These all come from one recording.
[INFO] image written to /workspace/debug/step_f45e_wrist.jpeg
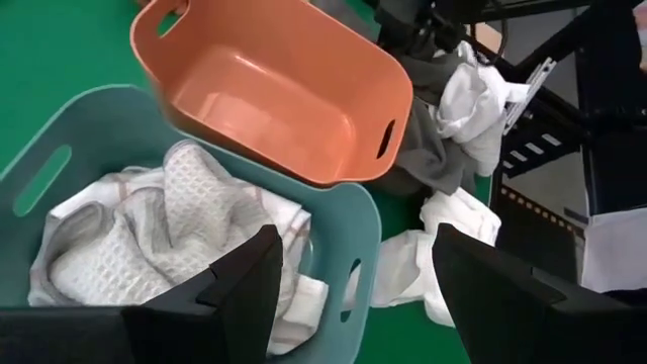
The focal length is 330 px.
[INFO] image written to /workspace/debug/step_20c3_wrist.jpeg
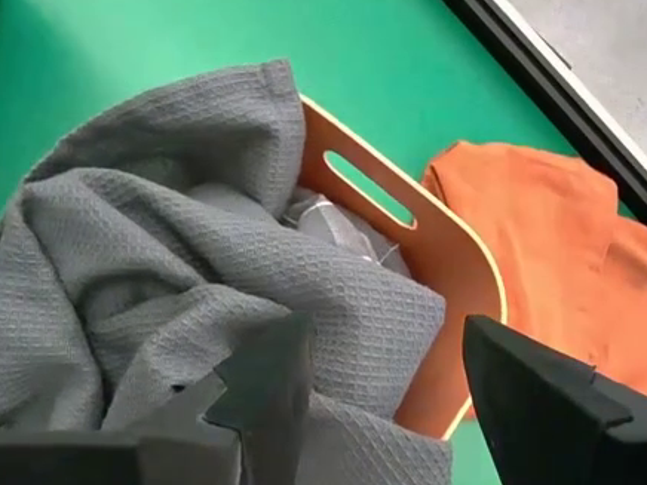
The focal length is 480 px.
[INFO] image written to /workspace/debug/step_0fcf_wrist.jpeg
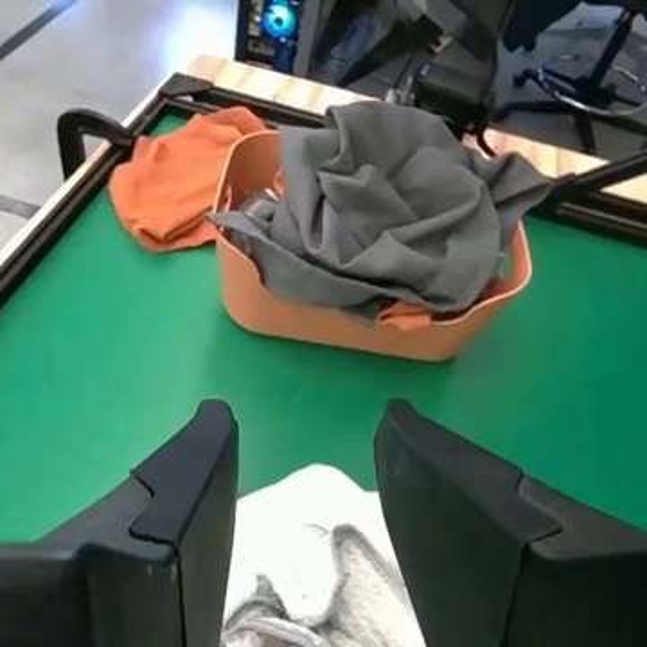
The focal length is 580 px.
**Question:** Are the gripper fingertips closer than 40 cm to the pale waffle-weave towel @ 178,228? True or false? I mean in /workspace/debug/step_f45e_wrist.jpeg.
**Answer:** True.

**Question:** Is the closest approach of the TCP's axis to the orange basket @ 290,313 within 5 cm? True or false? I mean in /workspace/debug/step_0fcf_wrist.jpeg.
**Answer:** False.

